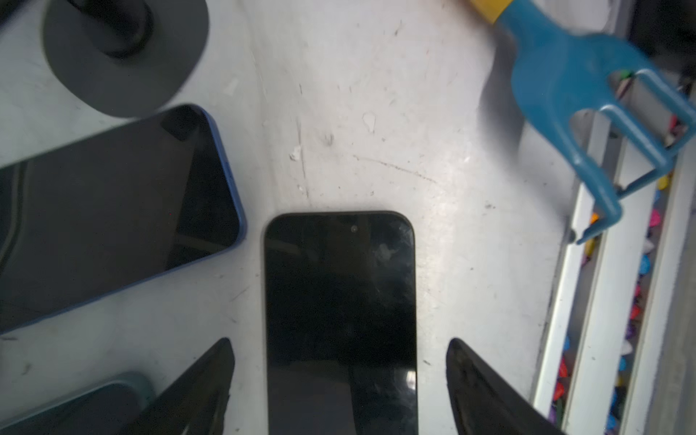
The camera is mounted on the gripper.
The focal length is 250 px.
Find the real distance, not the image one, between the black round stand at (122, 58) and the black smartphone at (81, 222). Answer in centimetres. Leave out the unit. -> 8.0
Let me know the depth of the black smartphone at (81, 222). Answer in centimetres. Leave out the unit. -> 12.0
